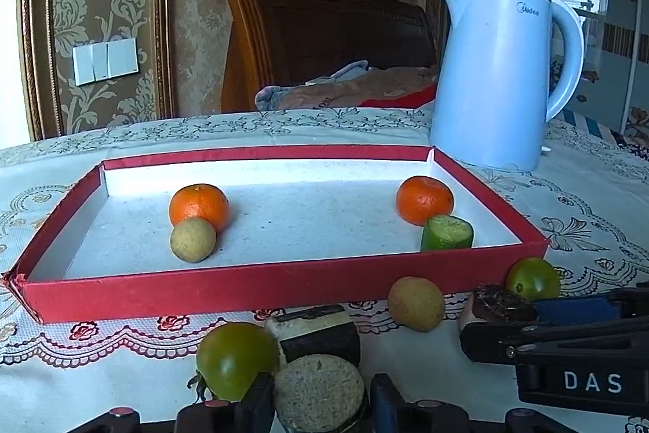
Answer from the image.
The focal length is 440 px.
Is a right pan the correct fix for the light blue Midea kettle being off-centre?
yes
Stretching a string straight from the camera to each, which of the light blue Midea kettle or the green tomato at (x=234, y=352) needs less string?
the green tomato
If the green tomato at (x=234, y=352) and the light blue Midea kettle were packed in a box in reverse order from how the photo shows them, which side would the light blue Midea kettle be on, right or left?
left
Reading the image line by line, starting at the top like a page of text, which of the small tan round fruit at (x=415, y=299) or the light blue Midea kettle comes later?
the small tan round fruit
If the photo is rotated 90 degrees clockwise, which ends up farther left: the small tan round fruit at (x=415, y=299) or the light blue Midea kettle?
the small tan round fruit
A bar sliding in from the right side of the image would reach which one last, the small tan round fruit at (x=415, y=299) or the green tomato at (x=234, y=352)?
the green tomato
